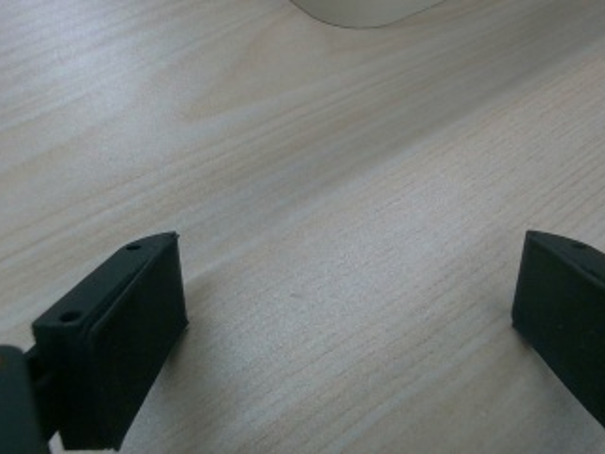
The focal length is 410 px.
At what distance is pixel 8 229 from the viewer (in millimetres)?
121

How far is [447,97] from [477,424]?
0.350ft

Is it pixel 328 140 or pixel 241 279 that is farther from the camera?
pixel 328 140

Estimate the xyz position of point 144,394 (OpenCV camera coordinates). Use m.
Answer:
(-0.029, 0.031, 0.077)

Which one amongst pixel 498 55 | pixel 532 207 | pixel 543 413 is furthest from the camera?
pixel 498 55

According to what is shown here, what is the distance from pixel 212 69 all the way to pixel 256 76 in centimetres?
1.7

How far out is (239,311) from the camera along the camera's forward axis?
10.9 cm

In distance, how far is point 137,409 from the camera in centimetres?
7.4

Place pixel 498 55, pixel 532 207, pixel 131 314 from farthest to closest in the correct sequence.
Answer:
pixel 498 55 > pixel 532 207 > pixel 131 314

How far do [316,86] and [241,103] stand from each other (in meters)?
0.03

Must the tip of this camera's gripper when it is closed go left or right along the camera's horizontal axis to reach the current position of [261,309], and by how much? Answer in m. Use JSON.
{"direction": "left", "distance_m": 0.025}

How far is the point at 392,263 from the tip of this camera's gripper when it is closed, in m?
0.01

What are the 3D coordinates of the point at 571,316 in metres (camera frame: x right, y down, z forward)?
(0.048, 0.016, 0.071)

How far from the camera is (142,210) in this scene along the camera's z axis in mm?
124

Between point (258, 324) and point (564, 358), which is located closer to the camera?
point (564, 358)

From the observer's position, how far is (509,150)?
0.440 feet

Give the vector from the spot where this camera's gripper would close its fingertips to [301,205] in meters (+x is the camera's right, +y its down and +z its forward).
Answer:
(-0.014, -0.014, 0.011)

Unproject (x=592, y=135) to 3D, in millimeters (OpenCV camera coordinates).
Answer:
(100, -32, 137)

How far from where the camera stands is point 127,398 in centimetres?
7.1

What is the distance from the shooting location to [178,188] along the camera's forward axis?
0.13m

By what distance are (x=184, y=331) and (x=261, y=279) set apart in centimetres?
2.4

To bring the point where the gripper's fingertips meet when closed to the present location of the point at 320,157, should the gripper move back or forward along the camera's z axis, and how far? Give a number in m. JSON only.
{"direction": "forward", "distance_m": 0.020}

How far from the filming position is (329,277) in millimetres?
114

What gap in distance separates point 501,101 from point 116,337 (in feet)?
0.47

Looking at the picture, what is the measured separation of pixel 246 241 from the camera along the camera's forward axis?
119mm

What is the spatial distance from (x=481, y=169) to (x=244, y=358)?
0.09 m

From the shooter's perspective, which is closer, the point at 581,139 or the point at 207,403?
the point at 207,403
